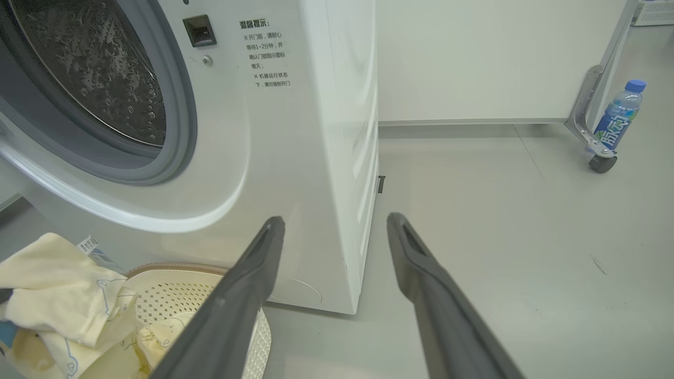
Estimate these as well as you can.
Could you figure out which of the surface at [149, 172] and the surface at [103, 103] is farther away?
The surface at [103, 103].

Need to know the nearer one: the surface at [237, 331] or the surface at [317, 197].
The surface at [237, 331].

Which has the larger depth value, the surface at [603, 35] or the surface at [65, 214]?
The surface at [603, 35].

